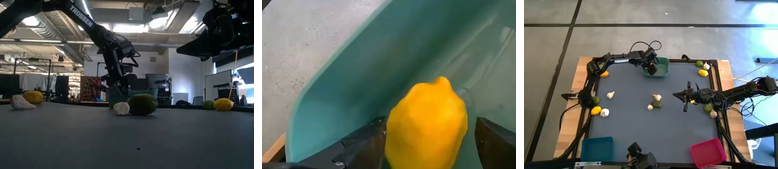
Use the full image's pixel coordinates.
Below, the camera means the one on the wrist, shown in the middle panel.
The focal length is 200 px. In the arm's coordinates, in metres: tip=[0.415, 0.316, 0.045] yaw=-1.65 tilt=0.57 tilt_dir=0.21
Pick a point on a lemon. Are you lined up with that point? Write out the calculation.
Lemon: pixel (427, 133)
Going straight down, the gripper lands at: (430, 127)
Error right in the image ≈ -0.001 m
Error up in the image ≈ -0.003 m
Image right, in the arm's axes = (cos(yaw), sin(yaw)) = (cos(-1.65), sin(-1.65)) = (-0.079, -0.997)
Image up, in the arm's axes = (-sin(yaw), cos(yaw)) = (0.997, -0.079)
Move = error right × image right + error up × image up = -0.001 × (-0.079, -0.997) + (-0.003) × (0.997, -0.079) = (-0.003, 0.001) m
Goal = tip + move = (0.415, 0.316) + (-0.003, 0.001) = (0.412, 0.317) m
Length of the move = √((-0.003)² + 0.001²) = 0.003 m
Lined up (within 0.02 m)? 0.003 < 0.02, so yes
